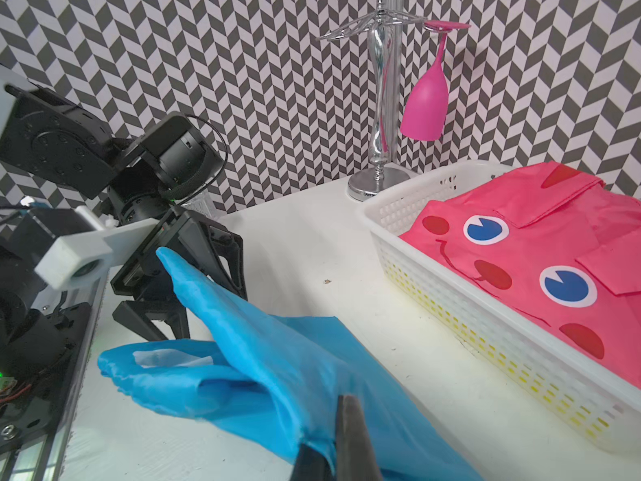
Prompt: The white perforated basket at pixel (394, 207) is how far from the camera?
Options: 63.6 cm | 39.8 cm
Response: 39.8 cm

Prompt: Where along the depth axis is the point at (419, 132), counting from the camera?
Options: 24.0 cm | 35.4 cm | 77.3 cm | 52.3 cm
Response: 52.3 cm

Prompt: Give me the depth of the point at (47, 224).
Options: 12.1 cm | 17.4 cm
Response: 17.4 cm

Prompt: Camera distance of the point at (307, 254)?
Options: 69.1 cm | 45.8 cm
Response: 45.8 cm

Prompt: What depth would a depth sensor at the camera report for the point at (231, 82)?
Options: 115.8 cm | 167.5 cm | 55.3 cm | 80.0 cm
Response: 55.3 cm

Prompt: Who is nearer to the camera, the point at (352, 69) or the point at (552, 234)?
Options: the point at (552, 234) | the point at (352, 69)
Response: the point at (552, 234)

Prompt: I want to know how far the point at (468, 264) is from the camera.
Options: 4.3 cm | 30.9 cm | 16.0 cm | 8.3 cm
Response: 30.9 cm

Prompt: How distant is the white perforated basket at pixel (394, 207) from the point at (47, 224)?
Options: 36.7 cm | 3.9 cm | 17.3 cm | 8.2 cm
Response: 36.7 cm

